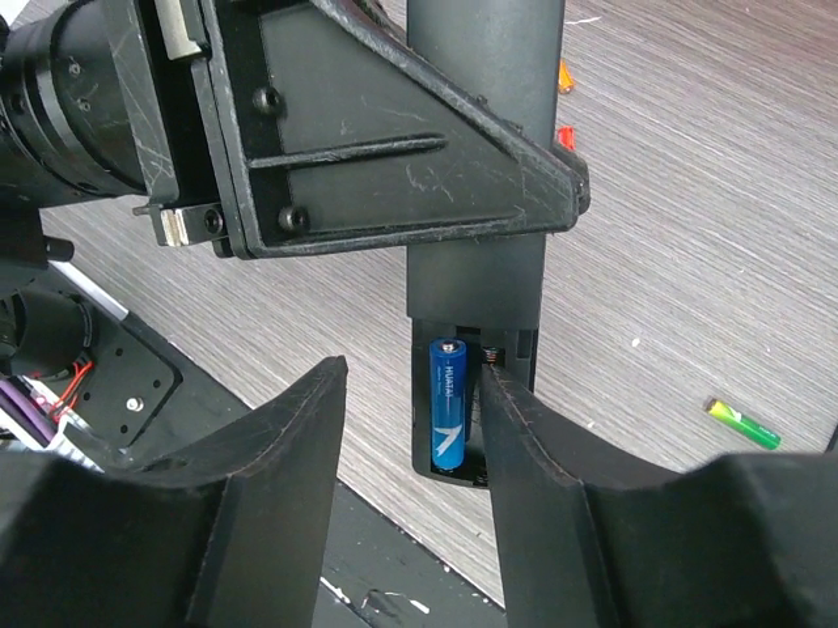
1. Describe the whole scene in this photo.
A black robotic gripper holds a dark, elongated device with an open battery compartment, and a blue battery sits in one side of it. A green and yellow battery lies on the grey, wood-grained surface to the right, and bits of orange and red objects show from behind the device. Two dark gripper fingers are in the foreground, and wires and black robot parts are visible at the left.
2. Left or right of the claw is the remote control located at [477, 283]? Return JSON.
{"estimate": "right"}
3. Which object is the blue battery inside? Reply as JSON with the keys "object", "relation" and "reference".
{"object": "blue battery", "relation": "in", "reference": "open compartment of the dark handheld device"}
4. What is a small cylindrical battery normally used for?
Powering small electronic devices
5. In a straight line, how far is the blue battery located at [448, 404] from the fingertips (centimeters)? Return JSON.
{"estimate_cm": 1.4}
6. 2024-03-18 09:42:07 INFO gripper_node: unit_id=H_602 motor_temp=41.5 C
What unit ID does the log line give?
H_602
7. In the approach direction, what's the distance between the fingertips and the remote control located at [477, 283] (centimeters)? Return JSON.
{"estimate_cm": 1.4}
